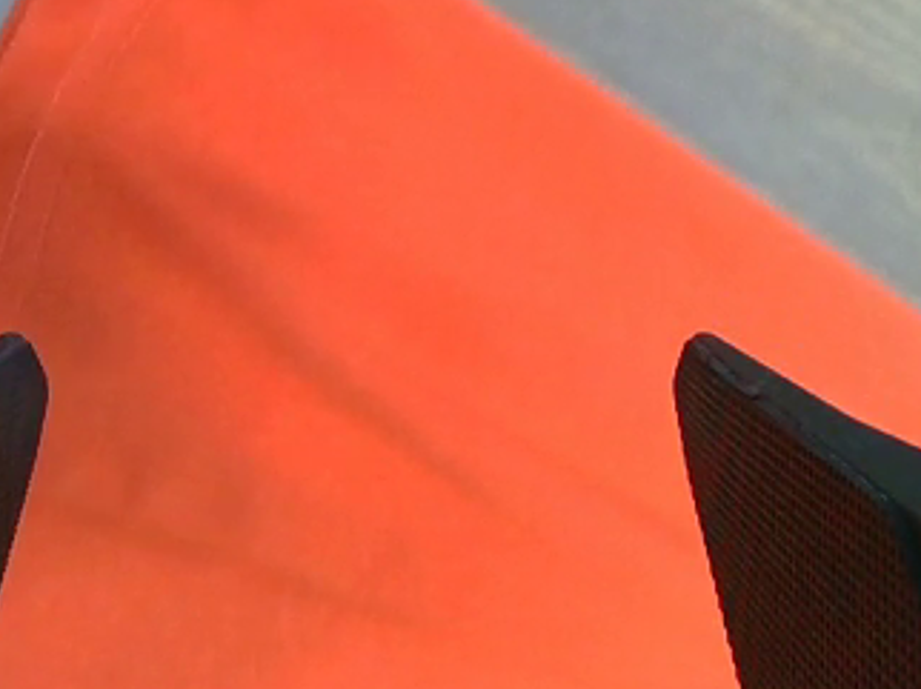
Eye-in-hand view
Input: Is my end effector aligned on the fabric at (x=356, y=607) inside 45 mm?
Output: no
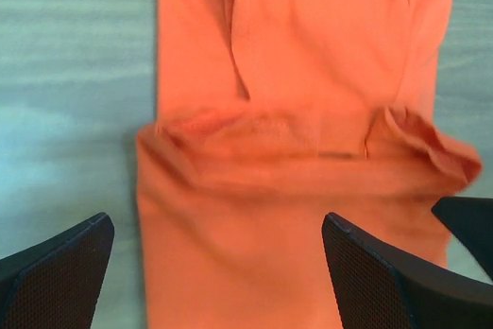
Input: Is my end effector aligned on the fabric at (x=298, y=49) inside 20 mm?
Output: no
